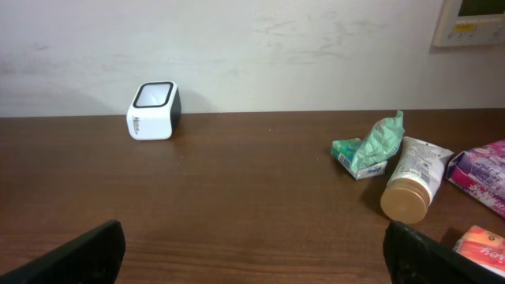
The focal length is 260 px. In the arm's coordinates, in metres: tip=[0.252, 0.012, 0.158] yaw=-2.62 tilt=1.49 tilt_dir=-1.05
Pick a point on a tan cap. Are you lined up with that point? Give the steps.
Tan cap: at (405, 197)
Spot straight below the gripper: below the picture
Gap right in the picture ≈ 0.171 m
Gap up in the picture ≈ 0.160 m
Picture right, in the arm's axes = (cos(yaw), sin(yaw)) = (cos(-2.62), sin(-2.62)) = (-0.867, -0.498)
Picture up, in the arm's axes = (-sin(yaw), cos(yaw)) = (0.498, -0.867)
Move = gap right × picture right + gap up × picture up = 0.171 × (-0.867, -0.498) + 0.160 × (0.498, -0.867) = (-0.069, -0.224) m
Target = tip + move = (0.252, 0.012) + (-0.069, -0.224) = (0.183, -0.212) m
Distance to move = √((-0.069)² + (-0.224)²) = 0.234 m
Lined up (within 0.02 m)? 0.234 ≥ 0.02, so no
